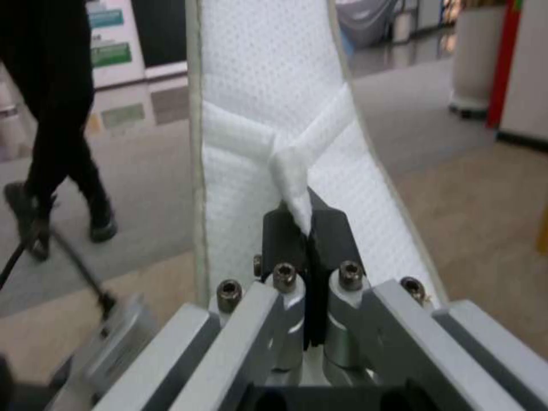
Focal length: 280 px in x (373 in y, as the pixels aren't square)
The actual distance between the point at x=136, y=279 and the point at x=484, y=77 is close to 205.7 cm.
The actual distance between the point at x=418, y=205 and the point at x=475, y=126 is close to 80.4 cm.
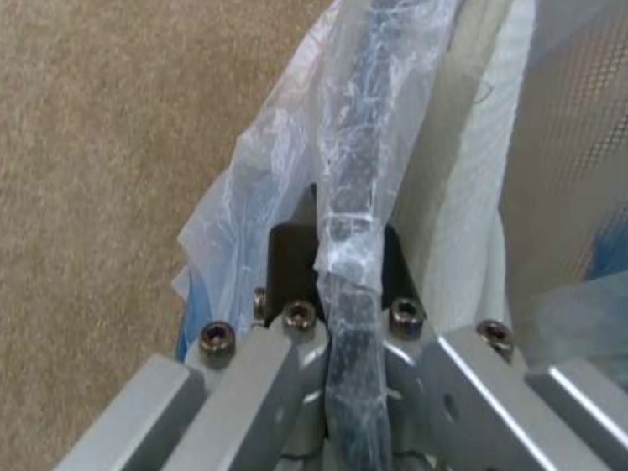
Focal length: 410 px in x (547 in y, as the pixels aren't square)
The actual distance between the point at x=124, y=295 and the point at x=163, y=172 is close to 9.2 cm.
The actual distance between the point at x=58, y=272 and the point at x=345, y=447 is close to 33.0 cm.
